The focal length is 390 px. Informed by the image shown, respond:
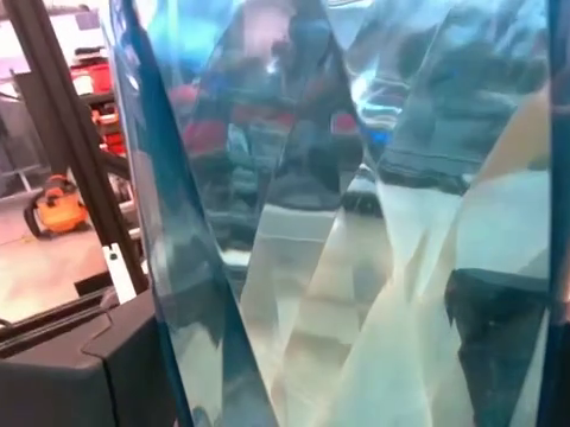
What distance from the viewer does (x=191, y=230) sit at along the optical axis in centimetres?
6.6

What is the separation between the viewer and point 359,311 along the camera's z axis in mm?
65

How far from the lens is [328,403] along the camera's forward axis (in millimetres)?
69

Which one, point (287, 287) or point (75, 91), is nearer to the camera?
point (287, 287)

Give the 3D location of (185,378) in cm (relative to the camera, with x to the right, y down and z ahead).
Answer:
(-1.8, 3.1, 7.1)

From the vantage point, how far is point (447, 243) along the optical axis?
0.061m

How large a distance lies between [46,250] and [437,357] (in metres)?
3.881

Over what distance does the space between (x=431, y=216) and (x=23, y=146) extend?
4.689 meters

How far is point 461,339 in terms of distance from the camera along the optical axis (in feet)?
0.211

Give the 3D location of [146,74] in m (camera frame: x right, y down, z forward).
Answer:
(-0.021, -0.022, 0.061)

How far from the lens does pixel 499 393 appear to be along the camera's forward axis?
65 millimetres

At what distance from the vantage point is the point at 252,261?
6.6 centimetres

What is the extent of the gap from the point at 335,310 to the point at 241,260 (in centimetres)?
1.8

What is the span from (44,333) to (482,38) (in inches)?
25.36

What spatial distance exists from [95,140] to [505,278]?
545 mm

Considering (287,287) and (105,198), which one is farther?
(105,198)

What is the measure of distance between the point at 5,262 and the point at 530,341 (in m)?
3.997

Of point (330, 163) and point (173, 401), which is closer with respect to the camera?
point (330, 163)

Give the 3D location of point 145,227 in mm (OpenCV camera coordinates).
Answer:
(-24, 2, 67)

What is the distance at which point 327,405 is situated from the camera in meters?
0.069

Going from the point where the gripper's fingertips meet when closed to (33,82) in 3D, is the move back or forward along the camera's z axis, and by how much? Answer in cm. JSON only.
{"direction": "forward", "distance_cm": 36.7}

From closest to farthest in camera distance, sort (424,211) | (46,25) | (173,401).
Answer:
(424,211) < (173,401) < (46,25)

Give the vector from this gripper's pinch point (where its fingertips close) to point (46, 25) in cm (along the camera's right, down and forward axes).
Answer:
(-29.6, -24.2, 35.5)

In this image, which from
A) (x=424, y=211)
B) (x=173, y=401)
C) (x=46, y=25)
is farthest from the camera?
(x=46, y=25)

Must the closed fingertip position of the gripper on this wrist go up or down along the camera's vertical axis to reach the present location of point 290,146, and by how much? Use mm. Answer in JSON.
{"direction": "up", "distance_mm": 30}

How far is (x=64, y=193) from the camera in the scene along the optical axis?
3.437 meters

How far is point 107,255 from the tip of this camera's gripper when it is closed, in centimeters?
50.6
